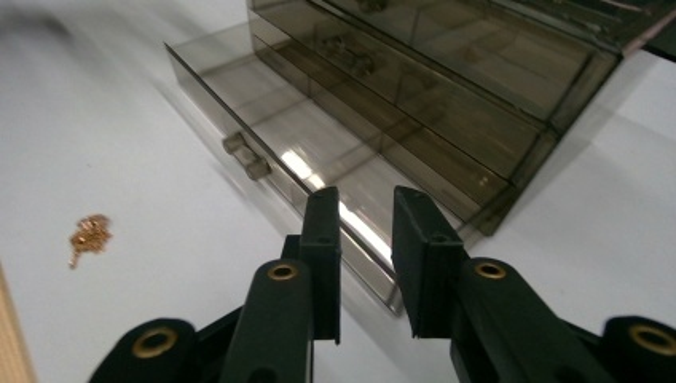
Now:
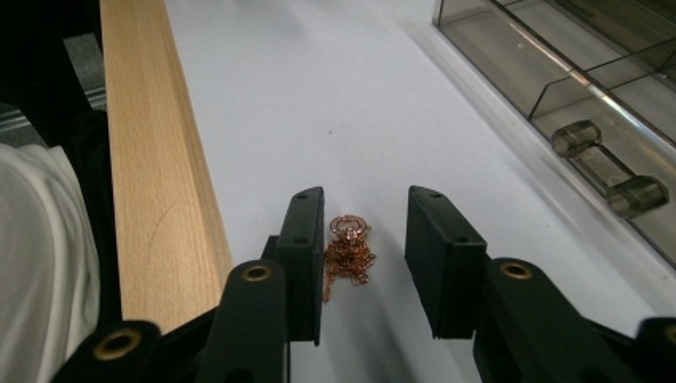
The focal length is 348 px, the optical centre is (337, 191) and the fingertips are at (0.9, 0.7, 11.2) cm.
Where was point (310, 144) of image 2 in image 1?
[73, 174]
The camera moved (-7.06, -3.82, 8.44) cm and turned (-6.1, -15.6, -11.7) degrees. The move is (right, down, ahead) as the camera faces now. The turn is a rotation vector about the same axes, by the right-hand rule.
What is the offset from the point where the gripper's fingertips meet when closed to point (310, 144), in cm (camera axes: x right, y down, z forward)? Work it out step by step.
Match in image 1: (73, 174)
Lens distortion: small
Corrected for the turn = (73, 174) rotated by (6.1, 15.6, 11.7) degrees = (207, 104)
Disparity in x = 207 - 310 = -103 px
Pixels from centre = 207 - 337 = -130 px
Depth = (focal length * move right - pixels from centre * move ahead) / disparity = (348 * (-7.06) - (-130) * 8.44) / (-103) = (-2456.88 - (-1097.2)) / (-103) = -1359.68 / (-103) = 13.2 cm
Right of the camera = (x - centre x) * depth / focal length = (310 - 337) * 13.2 / 348 = -1.0 cm
Down from the camera = (y - centre y) * depth / focal length = (144 - 191) * 13.2 / 348 = -1.8 cm
From the fingertips = (right, down, depth) - fingertips = (-1.0, -1.8, 13.2) - (0.9, 0.7, 11.2) = (-1.9, -2.5, 2.0) cm
Between the fingers? no
